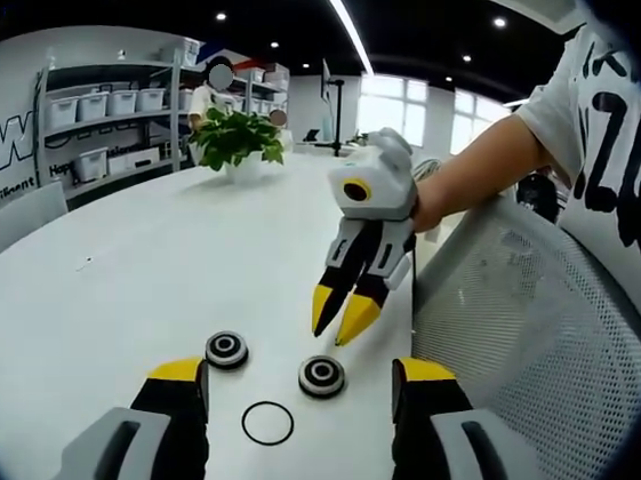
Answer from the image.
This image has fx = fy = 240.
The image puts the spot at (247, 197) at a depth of 717 mm.
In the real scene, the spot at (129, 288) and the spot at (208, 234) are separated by 210 mm, point to point.
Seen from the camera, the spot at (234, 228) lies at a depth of 503 mm.
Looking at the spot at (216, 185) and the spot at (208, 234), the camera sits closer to the spot at (208, 234).
